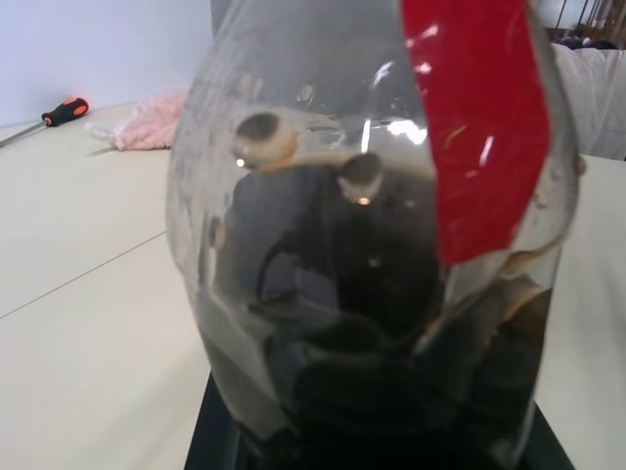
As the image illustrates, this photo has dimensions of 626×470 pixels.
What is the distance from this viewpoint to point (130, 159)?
47.7cm

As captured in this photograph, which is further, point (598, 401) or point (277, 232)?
point (598, 401)

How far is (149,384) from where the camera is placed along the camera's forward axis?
7.70 inches

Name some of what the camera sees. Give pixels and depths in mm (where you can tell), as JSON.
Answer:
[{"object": "screwdriver", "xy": [54, 115], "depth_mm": 582}, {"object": "bottle", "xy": [377, 225]}, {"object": "dark drink", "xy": [391, 324]}]

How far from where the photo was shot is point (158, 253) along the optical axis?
0.298 m

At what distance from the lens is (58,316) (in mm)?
235

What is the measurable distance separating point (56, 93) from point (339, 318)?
71.0cm

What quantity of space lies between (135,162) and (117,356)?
319 mm

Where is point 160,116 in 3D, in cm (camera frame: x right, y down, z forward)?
(-22.4, -17.2, 56.4)

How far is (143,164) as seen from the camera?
0.458 metres

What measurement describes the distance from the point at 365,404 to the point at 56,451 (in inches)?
5.87

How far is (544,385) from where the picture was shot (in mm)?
202

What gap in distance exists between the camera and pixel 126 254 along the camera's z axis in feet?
0.973

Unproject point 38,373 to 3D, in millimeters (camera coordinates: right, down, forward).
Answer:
(-144, 73, 199)

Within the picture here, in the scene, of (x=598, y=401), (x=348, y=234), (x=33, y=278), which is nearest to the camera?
(x=348, y=234)

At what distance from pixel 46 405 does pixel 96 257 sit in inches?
5.20

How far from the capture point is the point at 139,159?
47.4 centimetres
